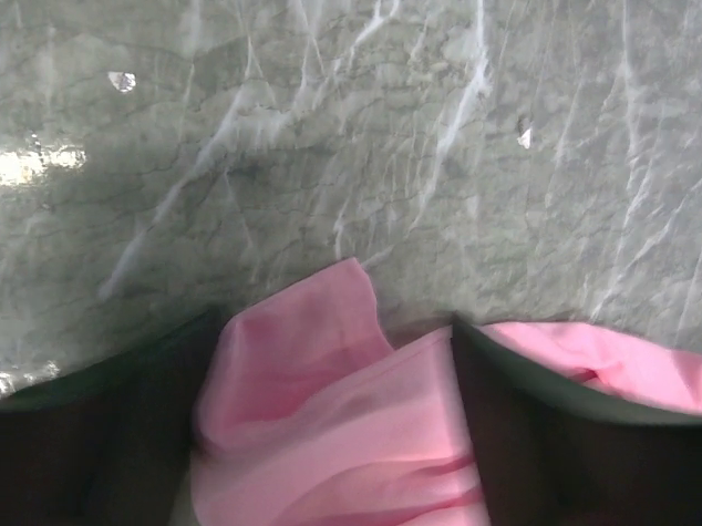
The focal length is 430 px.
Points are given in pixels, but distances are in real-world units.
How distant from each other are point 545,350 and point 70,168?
0.708 ft

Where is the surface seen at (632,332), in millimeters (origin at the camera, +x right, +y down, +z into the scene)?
(189, 47, 288)

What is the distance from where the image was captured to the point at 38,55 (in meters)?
0.119

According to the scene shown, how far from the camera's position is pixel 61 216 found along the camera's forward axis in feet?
0.417

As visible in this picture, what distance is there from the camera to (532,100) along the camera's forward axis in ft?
0.698

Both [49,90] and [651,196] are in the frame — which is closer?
[49,90]

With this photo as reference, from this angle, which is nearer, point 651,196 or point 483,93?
point 483,93

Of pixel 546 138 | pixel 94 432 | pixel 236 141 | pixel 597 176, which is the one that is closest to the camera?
pixel 94 432

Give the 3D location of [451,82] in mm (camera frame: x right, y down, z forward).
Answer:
(43, -78, 188)

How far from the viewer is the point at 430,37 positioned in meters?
0.179

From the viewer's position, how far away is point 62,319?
0.131 m

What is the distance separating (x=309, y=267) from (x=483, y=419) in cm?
9.0

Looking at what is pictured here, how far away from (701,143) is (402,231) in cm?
25.4

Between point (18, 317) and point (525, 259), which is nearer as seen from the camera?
point (18, 317)

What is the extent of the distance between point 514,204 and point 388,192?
0.248ft

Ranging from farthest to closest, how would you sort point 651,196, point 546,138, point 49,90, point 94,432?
1. point 651,196
2. point 546,138
3. point 49,90
4. point 94,432

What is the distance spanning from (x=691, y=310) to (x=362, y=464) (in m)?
0.302

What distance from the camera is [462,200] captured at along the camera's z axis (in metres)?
0.200

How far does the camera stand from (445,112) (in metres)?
0.189

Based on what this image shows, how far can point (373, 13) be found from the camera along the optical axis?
166 mm

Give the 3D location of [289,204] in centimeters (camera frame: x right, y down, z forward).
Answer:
(-2.3, -2.2, 16.1)

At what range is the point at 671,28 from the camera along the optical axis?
10.24 inches
